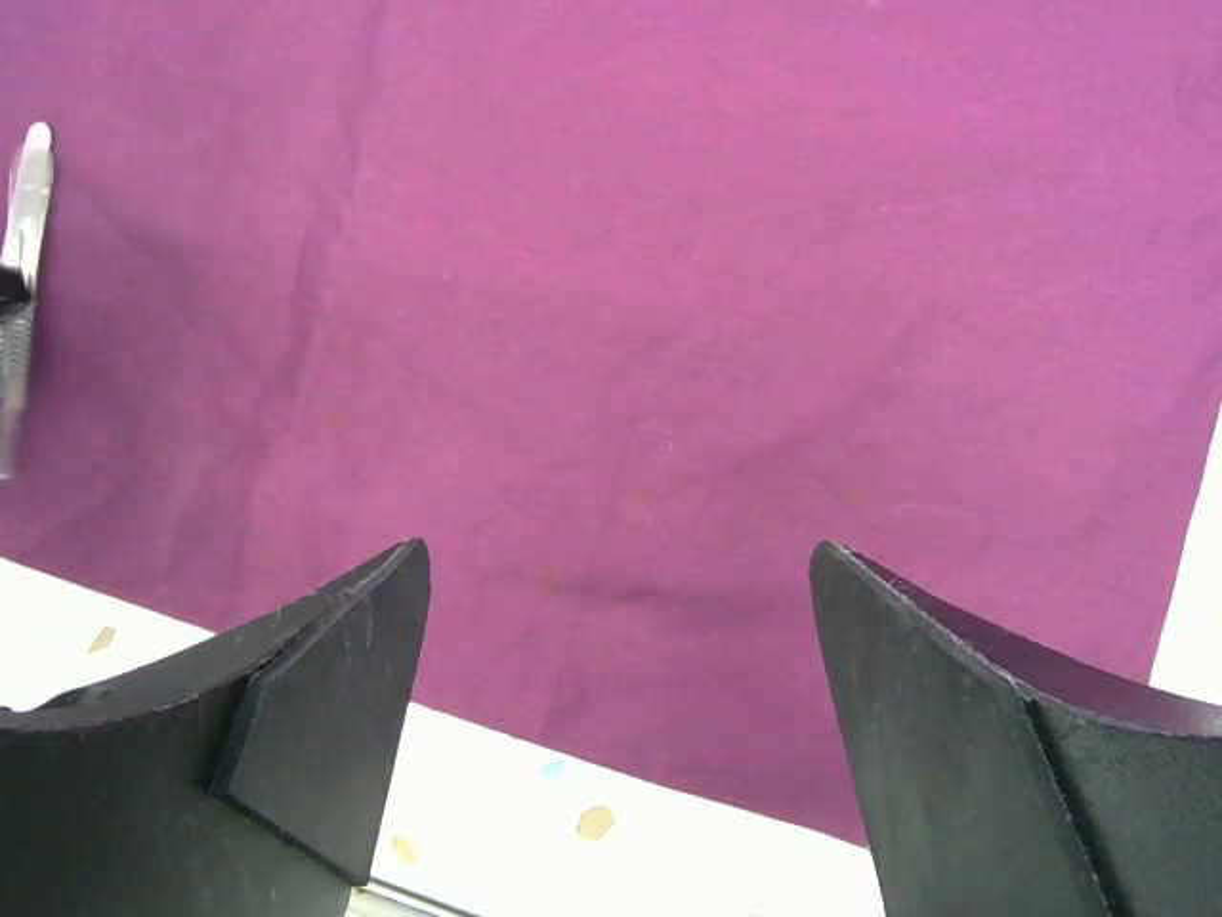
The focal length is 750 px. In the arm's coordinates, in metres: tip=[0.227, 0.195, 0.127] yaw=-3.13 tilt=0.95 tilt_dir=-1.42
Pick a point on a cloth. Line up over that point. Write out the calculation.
Cloth: pixel (625, 300)
Going straight down, the gripper lands at: (685, 543)
Error right in the picture ≈ -0.020 m
Error up in the picture ≈ 0.084 m
Picture right, in the arm's axes = (cos(yaw), sin(yaw)) = (cos(-3.13), sin(-3.13)) = (-1.000, -0.012)
Picture up, in the arm's axes = (-sin(yaw), cos(yaw)) = (0.012, -1.000)
Move = error right × picture right + error up × picture up = -0.020 × (-1.000, -0.012) + 0.084 × (0.012, -1.000) = (0.021, -0.084) m
Goal = tip + move = (0.227, 0.195) + (0.021, -0.084) = (0.248, 0.111) m
Distance to move = √(0.021² + (-0.084)²) = 0.087 m
Lined up to begin with (within 0.02 m)? 0.087 ≥ 0.02, so no
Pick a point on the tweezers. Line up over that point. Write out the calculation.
Tweezers: pixel (31, 176)
Going straight down, the gripper lands at: (685, 543)
Error right in the picture ≈ -0.267 m
Error up in the picture ≈ 0.149 m
Picture right, in the arm's axes = (cos(yaw), sin(yaw)) = (cos(-3.13), sin(-3.13)) = (-1.000, -0.012)
Picture up, in the arm's axes = (-sin(yaw), cos(yaw)) = (0.012, -1.000)
Move = error right × picture right + error up × picture up = -0.267 × (-1.000, -0.012) + 0.149 × (0.012, -1.000) = (0.269, -0.146) m
Goal = tip + move = (0.227, 0.195) + (0.269, -0.146) = (0.496, 0.049) m
Distance to move = √(0.269² + (-0.146)²) = 0.306 m
Lined up to begin with (within 0.02 m)? 0.306 ≥ 0.02, so no
